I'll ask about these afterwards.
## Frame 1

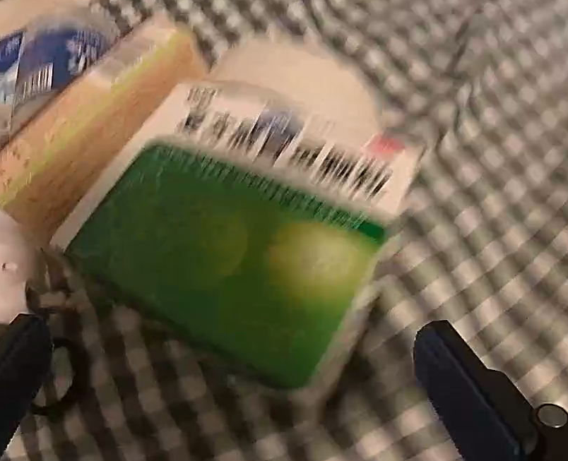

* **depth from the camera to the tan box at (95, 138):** 15 cm
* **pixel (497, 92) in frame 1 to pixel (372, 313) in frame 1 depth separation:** 5 cm
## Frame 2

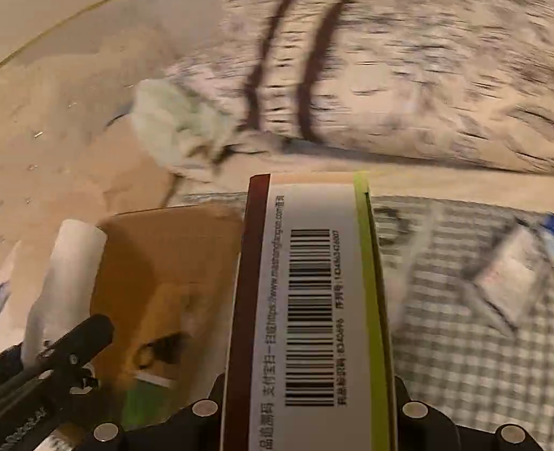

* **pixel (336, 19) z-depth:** 46 cm
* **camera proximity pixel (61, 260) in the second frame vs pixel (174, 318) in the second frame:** Pixel (61, 260) in the second frame
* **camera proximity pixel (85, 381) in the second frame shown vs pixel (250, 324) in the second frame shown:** Pixel (250, 324) in the second frame shown
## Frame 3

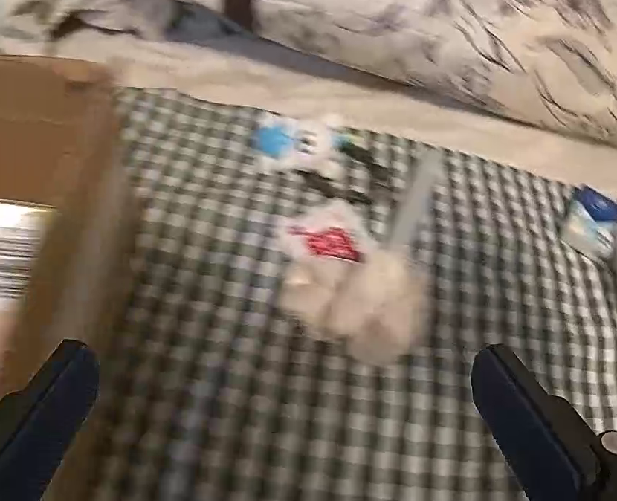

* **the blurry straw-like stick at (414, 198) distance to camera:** 38 cm
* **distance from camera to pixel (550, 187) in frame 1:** 20 cm
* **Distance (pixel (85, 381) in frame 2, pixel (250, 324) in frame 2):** 12 cm
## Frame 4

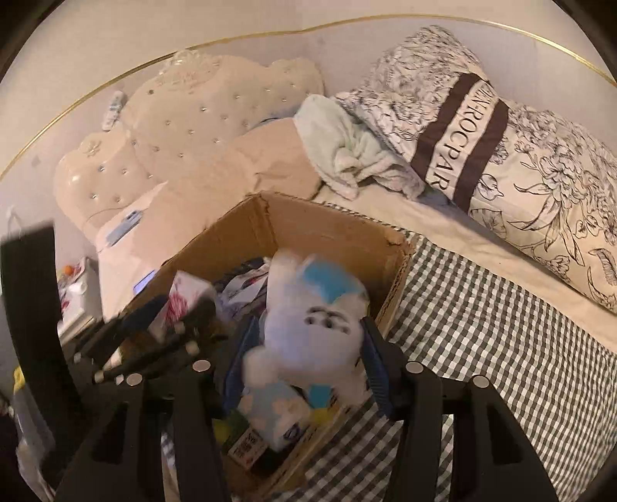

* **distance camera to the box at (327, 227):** 28 cm
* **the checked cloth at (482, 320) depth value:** 28 cm
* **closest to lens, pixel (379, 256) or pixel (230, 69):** Pixel (379, 256)
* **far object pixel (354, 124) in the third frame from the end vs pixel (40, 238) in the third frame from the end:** Pixel (40, 238) in the third frame from the end
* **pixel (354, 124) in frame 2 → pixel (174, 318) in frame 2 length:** 38 cm
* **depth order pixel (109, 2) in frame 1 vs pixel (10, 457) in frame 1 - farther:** Pixel (109, 2) in frame 1
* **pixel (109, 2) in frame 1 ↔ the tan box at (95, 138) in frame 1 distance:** 19 cm
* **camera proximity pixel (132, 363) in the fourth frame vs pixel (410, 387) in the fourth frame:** Pixel (410, 387) in the fourth frame
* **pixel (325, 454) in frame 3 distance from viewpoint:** 24 cm
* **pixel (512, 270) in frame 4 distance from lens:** 33 cm
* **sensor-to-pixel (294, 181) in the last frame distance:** 51 cm
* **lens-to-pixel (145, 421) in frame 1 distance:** 17 cm
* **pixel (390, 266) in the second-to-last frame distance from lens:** 27 cm
